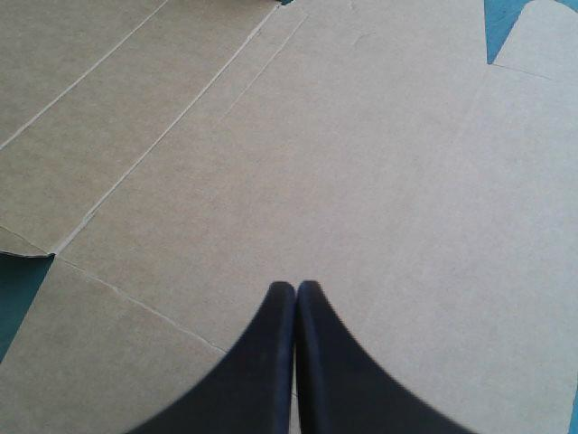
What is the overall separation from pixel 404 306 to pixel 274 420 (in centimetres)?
19.6

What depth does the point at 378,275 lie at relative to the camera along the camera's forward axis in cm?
25.4

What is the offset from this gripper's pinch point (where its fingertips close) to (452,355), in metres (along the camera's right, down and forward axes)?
(0.083, 0.049, 0.107)

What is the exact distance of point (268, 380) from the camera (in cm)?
7.4

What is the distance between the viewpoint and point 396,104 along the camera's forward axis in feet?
1.069

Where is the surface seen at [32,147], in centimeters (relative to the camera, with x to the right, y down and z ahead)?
(-18.1, -3.4, 31.8)

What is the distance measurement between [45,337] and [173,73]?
8.27 inches

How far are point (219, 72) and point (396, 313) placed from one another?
0.738 ft

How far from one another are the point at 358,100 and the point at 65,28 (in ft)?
0.868

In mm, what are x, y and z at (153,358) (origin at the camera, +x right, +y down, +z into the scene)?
(-70, 85, 234)

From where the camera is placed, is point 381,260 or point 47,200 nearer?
point 381,260

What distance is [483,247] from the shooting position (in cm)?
26.1

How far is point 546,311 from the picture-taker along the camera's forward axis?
0.786 feet

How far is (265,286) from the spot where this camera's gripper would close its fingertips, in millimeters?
134

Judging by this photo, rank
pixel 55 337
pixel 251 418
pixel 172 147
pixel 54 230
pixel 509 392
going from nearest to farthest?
pixel 251 418, pixel 509 392, pixel 55 337, pixel 54 230, pixel 172 147

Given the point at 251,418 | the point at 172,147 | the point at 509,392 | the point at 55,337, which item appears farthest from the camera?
the point at 172,147

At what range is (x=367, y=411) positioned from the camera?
64 millimetres

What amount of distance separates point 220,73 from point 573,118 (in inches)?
10.12

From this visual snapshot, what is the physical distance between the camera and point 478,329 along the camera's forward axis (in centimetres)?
23.6

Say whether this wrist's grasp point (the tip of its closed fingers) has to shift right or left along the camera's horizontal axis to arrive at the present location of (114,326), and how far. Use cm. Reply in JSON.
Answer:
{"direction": "left", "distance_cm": 9.6}

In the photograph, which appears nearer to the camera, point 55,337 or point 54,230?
point 55,337

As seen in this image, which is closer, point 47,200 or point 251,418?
point 251,418

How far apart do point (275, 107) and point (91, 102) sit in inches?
5.49

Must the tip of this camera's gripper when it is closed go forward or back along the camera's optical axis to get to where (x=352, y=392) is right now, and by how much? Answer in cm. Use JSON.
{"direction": "back", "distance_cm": 5.2}

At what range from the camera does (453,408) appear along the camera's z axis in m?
0.216

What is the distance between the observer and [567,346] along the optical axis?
229mm

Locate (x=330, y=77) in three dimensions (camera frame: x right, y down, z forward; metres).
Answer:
(0.033, -0.091, 0.344)
